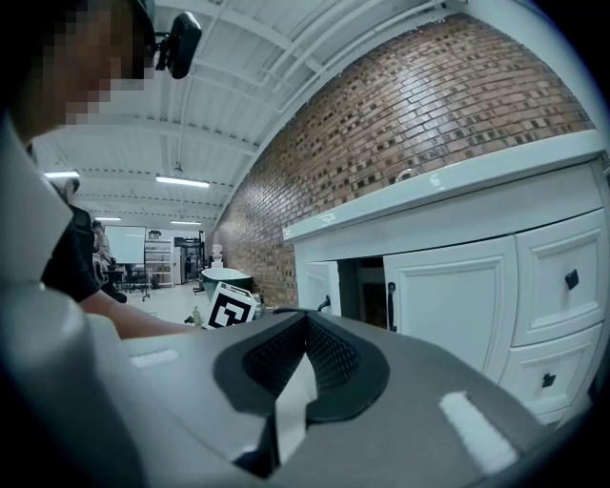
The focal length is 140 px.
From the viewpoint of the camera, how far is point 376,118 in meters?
0.72

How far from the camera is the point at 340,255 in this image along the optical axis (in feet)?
1.39

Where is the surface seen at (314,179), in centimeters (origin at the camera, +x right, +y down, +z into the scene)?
(6.9, -53.3, 117.0)

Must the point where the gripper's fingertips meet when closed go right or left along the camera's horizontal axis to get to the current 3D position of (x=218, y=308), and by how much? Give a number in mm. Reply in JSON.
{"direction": "left", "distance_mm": 120}

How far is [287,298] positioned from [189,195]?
4.30 m

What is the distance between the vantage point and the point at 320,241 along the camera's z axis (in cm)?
48.0

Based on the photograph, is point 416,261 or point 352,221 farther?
point 352,221

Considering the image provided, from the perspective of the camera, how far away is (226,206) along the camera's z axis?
384.8cm

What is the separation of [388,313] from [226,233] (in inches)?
164.66

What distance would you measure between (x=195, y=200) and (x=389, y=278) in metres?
5.23

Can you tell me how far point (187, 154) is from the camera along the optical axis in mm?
2100

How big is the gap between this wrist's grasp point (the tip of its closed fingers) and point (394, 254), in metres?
0.30

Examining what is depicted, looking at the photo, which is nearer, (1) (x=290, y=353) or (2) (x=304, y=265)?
(1) (x=290, y=353)

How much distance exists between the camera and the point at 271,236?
67.64 inches

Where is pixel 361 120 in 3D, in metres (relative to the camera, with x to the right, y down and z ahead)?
(0.394, -0.861, 0.803)

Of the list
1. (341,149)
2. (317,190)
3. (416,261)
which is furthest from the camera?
(317,190)

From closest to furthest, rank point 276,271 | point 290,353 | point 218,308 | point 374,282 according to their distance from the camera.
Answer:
point 290,353 → point 218,308 → point 374,282 → point 276,271

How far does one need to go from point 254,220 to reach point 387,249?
6.944 ft

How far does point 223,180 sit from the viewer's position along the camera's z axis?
3192 millimetres

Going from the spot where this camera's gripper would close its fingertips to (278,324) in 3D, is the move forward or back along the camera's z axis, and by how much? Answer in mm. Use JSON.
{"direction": "back", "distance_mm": 20}

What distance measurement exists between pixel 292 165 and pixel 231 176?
8.155 ft

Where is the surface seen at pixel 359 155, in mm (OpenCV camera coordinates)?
(356, -572, 839)

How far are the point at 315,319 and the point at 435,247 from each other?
0.997 ft

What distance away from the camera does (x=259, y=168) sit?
6.908ft

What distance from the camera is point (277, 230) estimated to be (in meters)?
1.60

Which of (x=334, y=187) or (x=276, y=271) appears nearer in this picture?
(x=334, y=187)

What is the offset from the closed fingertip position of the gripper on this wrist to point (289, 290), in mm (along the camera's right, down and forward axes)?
(-161, 432, 1301)
